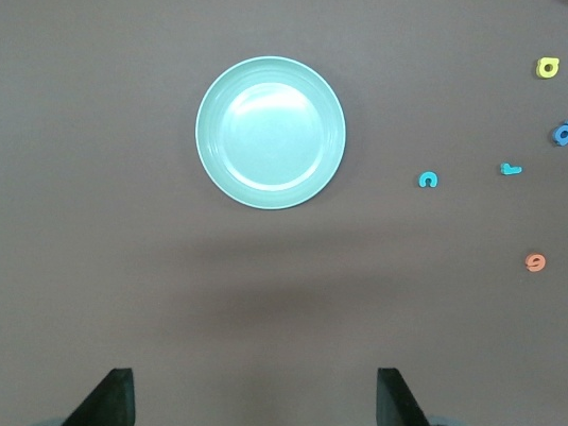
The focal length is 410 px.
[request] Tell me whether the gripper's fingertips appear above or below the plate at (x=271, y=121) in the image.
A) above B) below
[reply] B
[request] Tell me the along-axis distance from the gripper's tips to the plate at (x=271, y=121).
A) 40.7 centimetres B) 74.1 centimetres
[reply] A
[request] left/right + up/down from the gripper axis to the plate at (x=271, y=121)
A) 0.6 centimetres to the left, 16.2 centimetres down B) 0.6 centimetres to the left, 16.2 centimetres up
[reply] B
